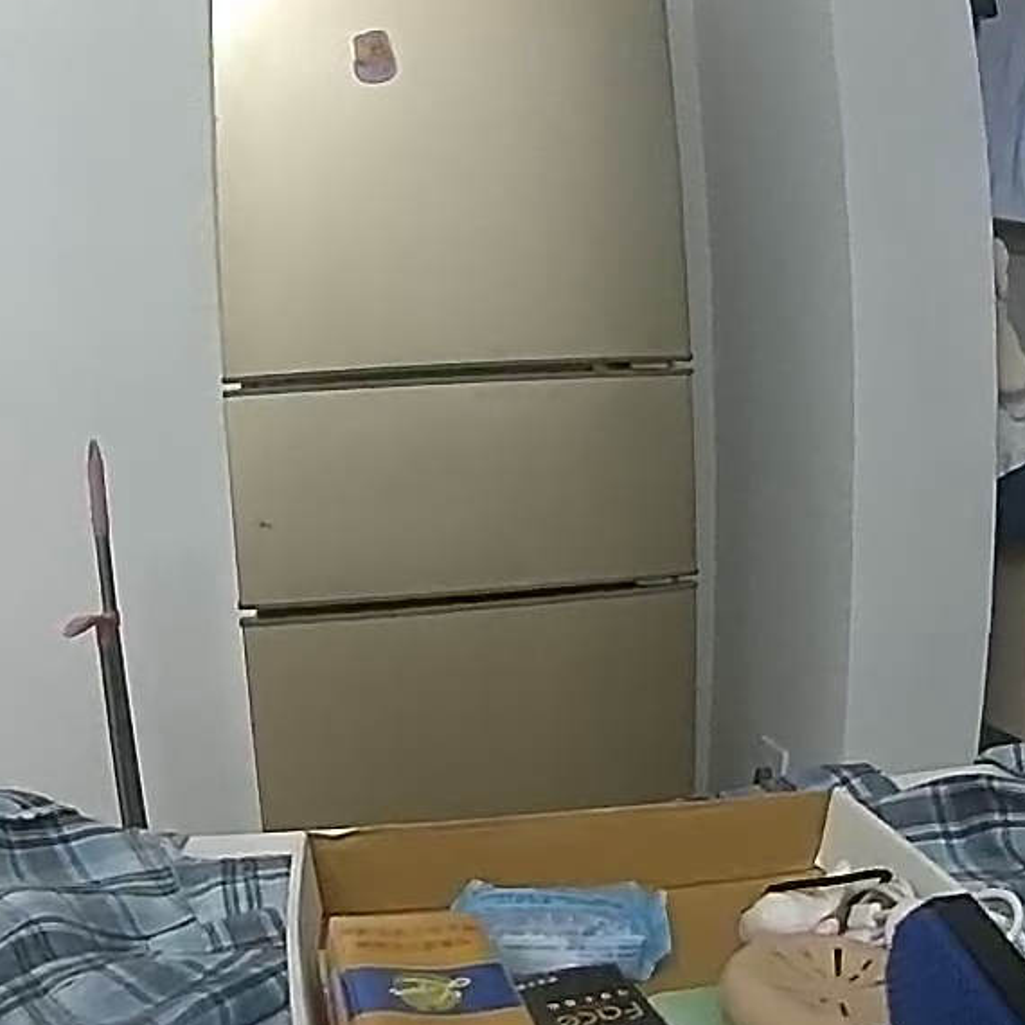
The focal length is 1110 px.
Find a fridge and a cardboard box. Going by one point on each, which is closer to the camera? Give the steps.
Fridge: pixel (446, 166), depth ≈ 113.3 cm
Cardboard box: pixel (705, 856), depth ≈ 46.4 cm
Comparison: 46.4 < 113.3
Closer: cardboard box
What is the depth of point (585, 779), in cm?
127.6
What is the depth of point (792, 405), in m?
1.500
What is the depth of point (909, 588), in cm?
138.8
